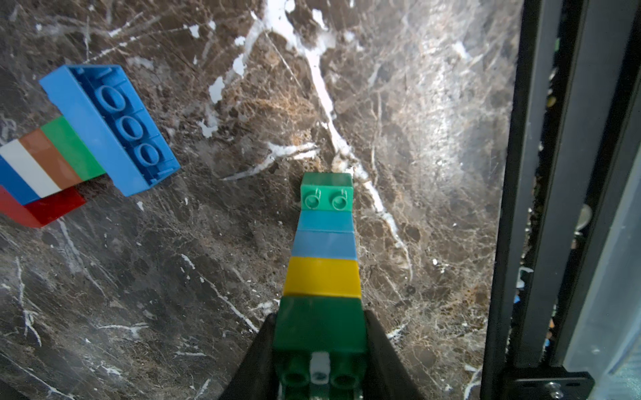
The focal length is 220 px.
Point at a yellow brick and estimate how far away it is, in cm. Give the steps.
Location: (317, 277)
Edge pixels: (286, 275), (359, 279)
Apparent size = sqrt((359 - 286)^2 + (279 - 275)^2) = 73 px
Real size: about 3.1 cm
Depth = focal length * real size / apparent size = 220 * 3.1 / 73 = 9.3 cm
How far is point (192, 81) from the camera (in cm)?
13.2
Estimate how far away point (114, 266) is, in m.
0.213
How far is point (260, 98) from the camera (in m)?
0.133
